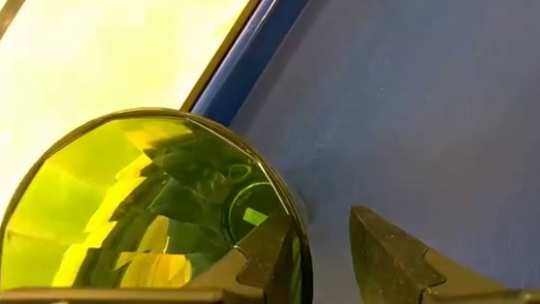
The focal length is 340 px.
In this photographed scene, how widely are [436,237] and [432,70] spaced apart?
115 mm

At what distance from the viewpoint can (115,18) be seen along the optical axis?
295 millimetres

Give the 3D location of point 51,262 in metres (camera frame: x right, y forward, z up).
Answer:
(-0.066, 0.104, -0.033)

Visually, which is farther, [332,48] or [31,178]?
[332,48]

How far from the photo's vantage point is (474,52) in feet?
0.726

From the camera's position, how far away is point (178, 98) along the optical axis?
0.886 ft

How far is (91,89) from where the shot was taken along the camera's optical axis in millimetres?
297

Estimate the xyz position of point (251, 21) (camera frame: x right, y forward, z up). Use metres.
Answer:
(-0.013, 0.240, 0.092)

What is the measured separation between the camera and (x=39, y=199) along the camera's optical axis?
0.334 feet

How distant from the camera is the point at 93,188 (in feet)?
0.363

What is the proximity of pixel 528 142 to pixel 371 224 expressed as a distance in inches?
7.66

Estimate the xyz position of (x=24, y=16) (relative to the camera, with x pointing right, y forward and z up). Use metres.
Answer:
(-0.217, 0.314, 0.120)

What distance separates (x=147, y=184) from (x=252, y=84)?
0.151 meters

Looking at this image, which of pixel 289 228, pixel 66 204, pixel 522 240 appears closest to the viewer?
pixel 289 228

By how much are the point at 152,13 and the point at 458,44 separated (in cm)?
24.0

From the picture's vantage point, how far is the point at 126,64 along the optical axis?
11.40 inches

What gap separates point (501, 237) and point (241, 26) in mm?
229

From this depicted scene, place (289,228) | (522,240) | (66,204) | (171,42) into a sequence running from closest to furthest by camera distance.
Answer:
(289,228) → (66,204) → (522,240) → (171,42)

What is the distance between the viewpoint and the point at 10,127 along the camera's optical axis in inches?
12.26

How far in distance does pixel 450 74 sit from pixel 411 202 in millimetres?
92

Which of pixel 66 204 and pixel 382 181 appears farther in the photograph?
pixel 382 181

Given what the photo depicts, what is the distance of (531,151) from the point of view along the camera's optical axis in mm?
210

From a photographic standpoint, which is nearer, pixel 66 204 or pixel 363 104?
pixel 66 204
